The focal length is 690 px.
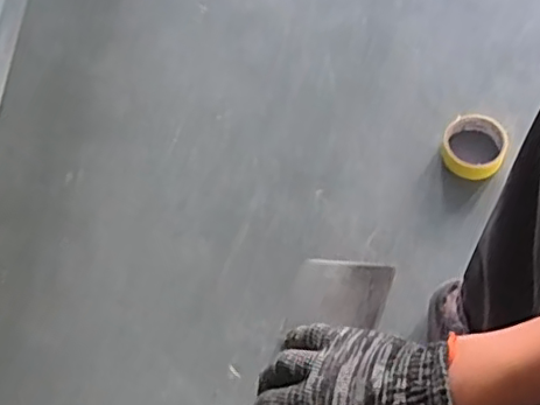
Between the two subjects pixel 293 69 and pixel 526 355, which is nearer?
pixel 526 355

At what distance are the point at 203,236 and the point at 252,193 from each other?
0.09 metres

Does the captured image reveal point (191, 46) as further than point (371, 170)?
Yes

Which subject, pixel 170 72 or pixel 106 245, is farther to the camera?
pixel 170 72

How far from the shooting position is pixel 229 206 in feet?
3.10

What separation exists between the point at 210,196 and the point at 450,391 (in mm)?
599

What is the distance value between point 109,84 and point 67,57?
68 mm

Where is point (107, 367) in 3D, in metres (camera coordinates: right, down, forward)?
(-0.191, 0.198, 0.847)

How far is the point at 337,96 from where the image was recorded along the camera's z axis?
988mm

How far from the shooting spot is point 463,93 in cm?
100.9

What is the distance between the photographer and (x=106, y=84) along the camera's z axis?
1.07 m

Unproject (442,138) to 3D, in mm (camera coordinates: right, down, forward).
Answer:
(242, -90, 946)

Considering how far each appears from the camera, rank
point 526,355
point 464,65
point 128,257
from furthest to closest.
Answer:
point 464,65, point 128,257, point 526,355

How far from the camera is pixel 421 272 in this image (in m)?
0.87

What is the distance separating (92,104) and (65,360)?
38.8cm

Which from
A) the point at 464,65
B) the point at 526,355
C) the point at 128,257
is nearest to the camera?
the point at 526,355

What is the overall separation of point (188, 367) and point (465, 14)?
2.274 ft

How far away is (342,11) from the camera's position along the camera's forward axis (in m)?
1.06

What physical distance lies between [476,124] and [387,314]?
0.31 meters

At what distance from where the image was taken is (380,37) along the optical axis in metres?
1.04

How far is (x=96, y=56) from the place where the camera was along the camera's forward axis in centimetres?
109.7

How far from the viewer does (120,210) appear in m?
0.96

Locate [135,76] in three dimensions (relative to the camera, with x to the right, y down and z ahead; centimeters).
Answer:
(-19.3, -18.4, 107.7)
